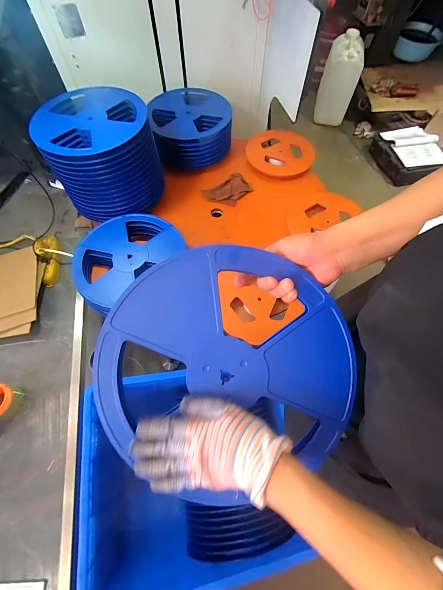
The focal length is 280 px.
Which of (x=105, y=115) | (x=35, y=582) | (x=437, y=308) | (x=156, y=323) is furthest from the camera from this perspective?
(x=105, y=115)

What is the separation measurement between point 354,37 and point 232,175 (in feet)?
5.33

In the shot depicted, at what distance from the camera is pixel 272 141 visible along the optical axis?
3.772 ft

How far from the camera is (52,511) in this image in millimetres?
660

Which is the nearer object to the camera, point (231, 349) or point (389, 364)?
point (389, 364)

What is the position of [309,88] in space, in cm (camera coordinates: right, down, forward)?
(71.3, -166.5, 223.7)

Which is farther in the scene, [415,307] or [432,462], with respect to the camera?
[415,307]

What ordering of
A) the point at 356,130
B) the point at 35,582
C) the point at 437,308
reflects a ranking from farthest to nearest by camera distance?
the point at 356,130, the point at 35,582, the point at 437,308

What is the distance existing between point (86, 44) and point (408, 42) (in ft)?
7.12

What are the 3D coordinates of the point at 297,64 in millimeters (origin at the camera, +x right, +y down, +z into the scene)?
(308, -940, 1130)

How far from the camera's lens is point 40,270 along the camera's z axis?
0.90 m

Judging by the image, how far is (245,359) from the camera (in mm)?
347

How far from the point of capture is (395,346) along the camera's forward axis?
242mm

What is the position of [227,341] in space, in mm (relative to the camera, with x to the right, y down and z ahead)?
(8, 58, 346)

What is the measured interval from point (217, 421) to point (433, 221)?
31.1cm

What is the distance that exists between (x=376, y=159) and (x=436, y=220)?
1.96m

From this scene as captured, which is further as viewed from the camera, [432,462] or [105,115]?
[105,115]

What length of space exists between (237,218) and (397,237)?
2.441 ft

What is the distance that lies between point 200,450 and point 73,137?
877mm

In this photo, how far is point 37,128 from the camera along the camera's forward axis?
0.75 meters

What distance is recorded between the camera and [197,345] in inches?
13.62

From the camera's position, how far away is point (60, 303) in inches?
35.76

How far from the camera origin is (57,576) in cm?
60.4
